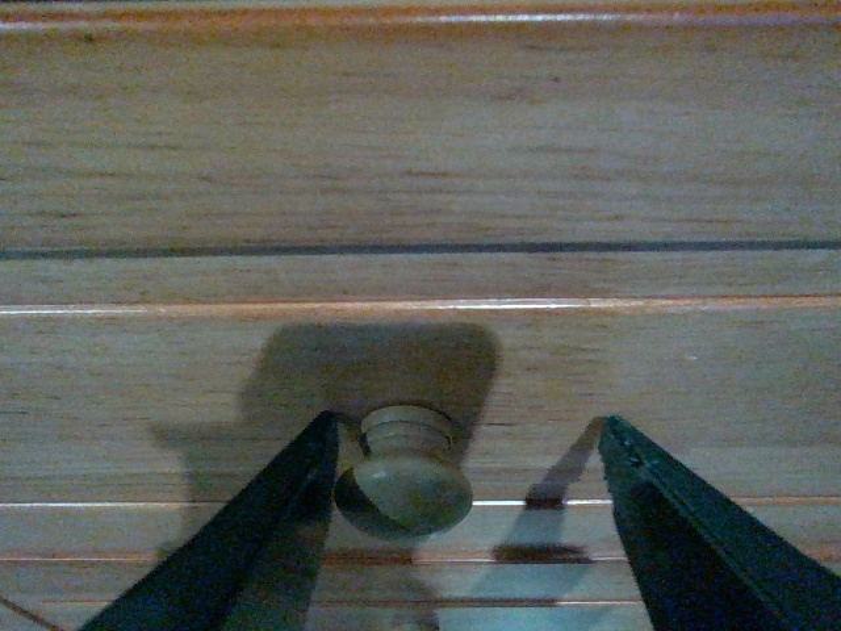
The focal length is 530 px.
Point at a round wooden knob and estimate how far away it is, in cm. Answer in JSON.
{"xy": [402, 473], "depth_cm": 8.5}
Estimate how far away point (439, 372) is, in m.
0.091
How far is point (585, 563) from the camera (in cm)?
15.3
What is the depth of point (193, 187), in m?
0.066
